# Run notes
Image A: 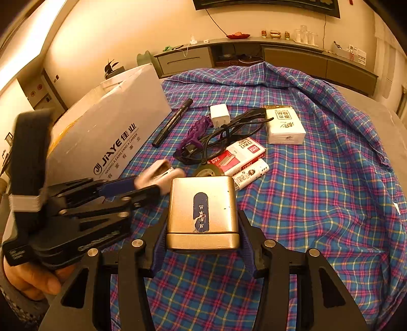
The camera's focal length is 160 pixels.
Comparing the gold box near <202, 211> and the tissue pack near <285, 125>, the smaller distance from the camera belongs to the gold box.
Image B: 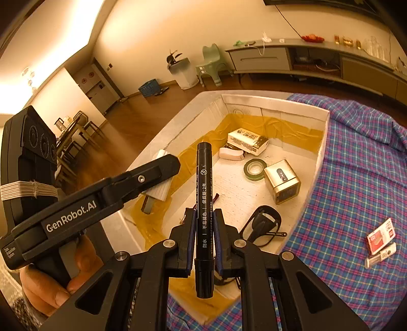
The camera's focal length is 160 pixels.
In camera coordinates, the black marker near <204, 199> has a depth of 12 cm.
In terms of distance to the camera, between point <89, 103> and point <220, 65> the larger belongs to point <89, 103>.
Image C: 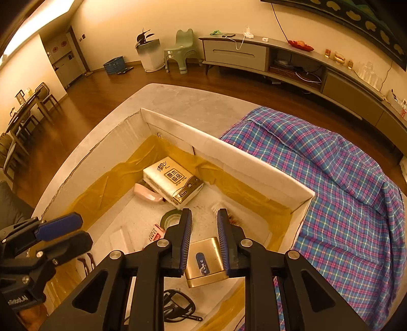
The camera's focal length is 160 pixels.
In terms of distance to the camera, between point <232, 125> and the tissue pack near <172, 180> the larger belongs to point <232, 125>.
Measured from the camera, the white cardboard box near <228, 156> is 14 cm away.
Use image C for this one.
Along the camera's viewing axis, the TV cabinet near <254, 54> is 94 cm out.
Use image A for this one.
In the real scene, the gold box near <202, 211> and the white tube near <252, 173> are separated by 10 cm, point to point.
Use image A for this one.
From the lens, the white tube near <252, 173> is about 17 cm away.
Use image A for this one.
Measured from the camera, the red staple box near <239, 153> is 19 cm away.
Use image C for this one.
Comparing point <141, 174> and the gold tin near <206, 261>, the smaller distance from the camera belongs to the gold tin near <206, 261>.
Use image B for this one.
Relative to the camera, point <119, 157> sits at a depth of 173 cm.
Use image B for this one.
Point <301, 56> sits 97 cm from the camera.
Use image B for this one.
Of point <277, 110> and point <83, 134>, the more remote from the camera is point <83, 134>.
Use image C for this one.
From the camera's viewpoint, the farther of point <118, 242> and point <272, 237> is point <118, 242>.
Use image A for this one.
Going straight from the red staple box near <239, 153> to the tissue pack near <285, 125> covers 8 cm.
